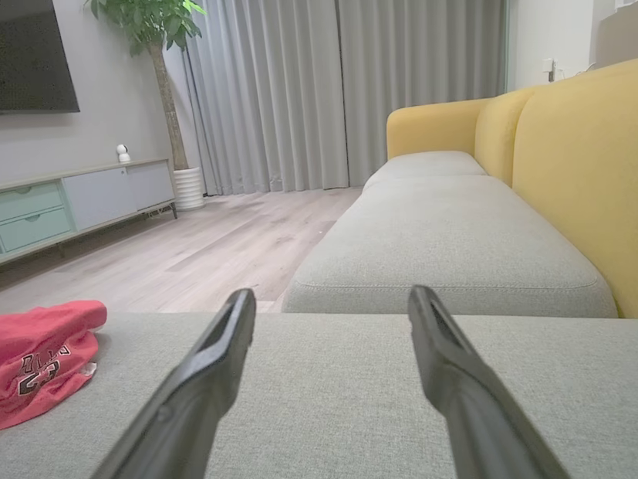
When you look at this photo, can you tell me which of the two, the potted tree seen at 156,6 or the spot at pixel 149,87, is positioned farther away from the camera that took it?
the spot at pixel 149,87
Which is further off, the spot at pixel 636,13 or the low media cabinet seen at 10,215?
the low media cabinet seen at 10,215
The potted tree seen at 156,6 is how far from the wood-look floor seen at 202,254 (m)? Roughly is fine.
2.2 m
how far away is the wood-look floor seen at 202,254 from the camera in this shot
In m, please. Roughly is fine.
2.1 m
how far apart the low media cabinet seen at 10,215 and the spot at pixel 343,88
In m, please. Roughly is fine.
2.9 m
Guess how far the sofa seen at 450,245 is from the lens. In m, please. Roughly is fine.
0.7 m
